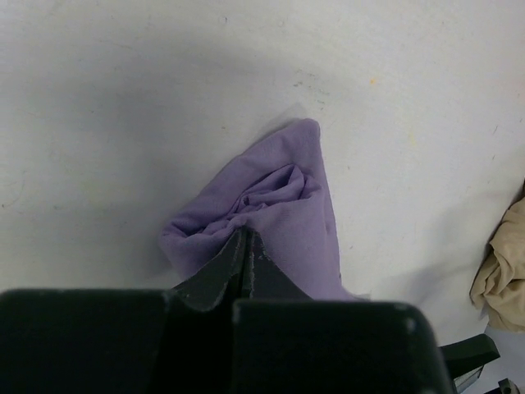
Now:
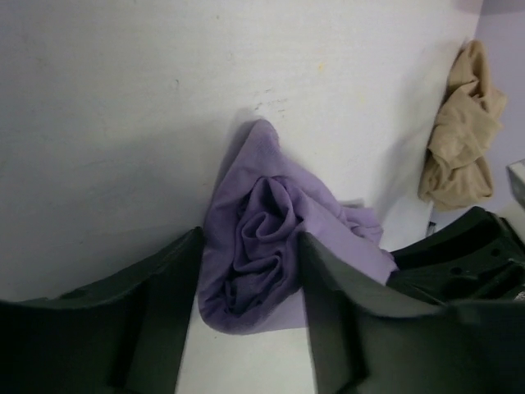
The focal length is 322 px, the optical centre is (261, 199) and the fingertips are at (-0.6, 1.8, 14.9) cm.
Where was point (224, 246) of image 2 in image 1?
[220, 194]
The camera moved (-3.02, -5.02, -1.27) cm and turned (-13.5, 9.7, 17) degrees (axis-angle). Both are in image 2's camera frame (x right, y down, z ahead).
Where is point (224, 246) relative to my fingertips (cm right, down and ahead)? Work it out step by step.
Match in image 1: (220, 194)
Lens distortion: small
Without the rotation = (220, 194) rotated by (13.5, -9.7, -17) degrees = (150, 137)
Shift in y = 137 - 246 = -109 px
Pixels from centre = 137 - 199 = -62 px
Depth = (focal length * move down - pixels from centre * move ahead) / shift = (322 * (-5.02) - (-62) * (-1.27)) / (-109) = (-1616.44 - 78.74) / (-109) = -1695.18 / (-109) = 15.6 cm
Right of the camera = (x - centre x) * depth / focal length = (224 - 261) * 15.6 / 322 = -1.8 cm
Down from the camera = (y - centre y) * depth / focal length = (246 - 199) * 15.6 / 322 = 2.3 cm
From the fingertips = (right, down, depth) - fingertips = (-1.8, 2.3, 15.6) - (-0.6, 1.8, 14.9) = (-1.2, 0.5, 0.7) cm
Between the fingers? yes
